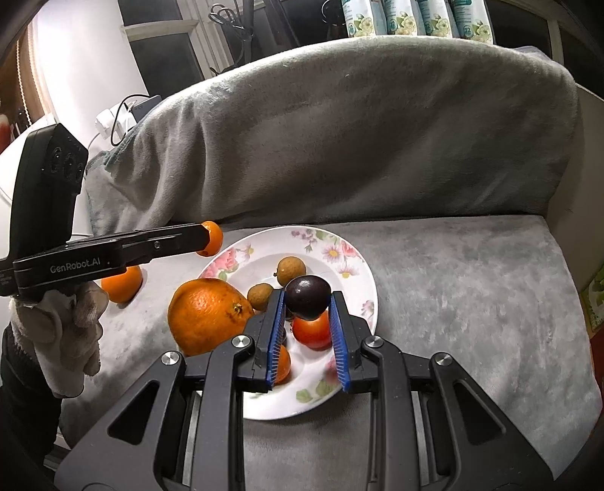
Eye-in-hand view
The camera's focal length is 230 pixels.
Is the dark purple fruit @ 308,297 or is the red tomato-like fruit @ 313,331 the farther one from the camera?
The red tomato-like fruit
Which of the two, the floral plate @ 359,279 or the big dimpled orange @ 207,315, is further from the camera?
The floral plate
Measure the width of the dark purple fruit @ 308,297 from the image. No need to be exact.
About 2 cm
